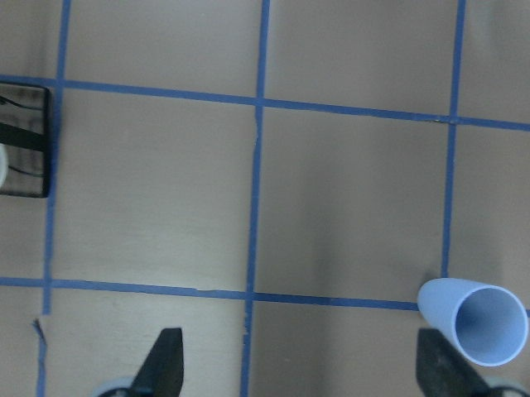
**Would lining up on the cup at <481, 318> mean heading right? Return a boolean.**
True

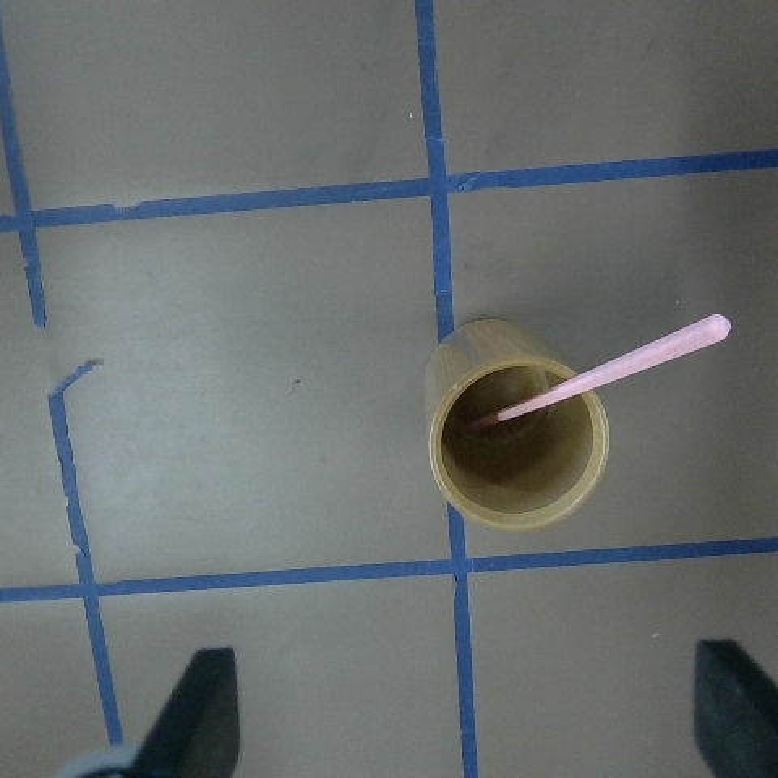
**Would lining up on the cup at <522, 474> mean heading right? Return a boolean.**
True

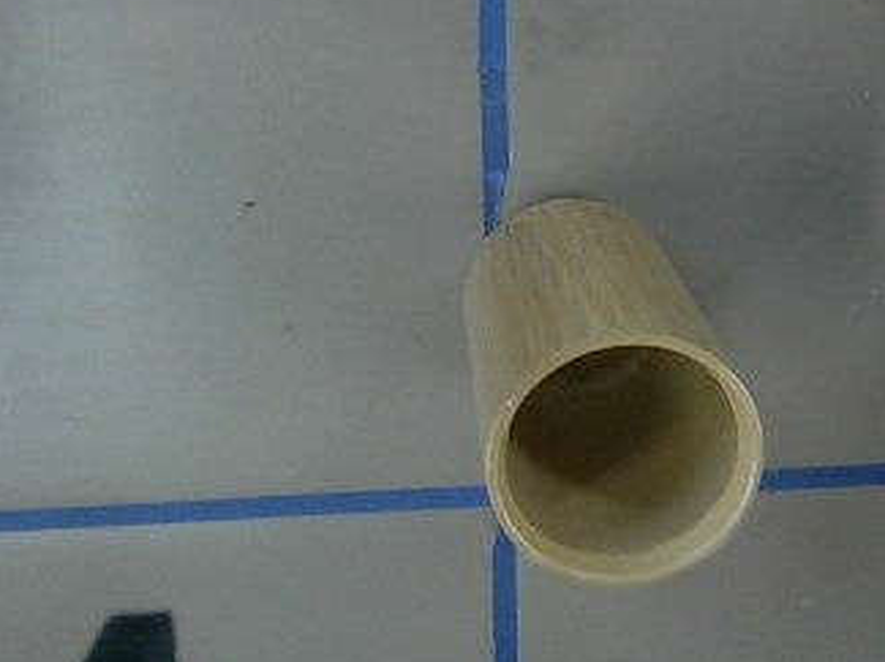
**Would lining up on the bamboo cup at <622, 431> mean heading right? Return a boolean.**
True

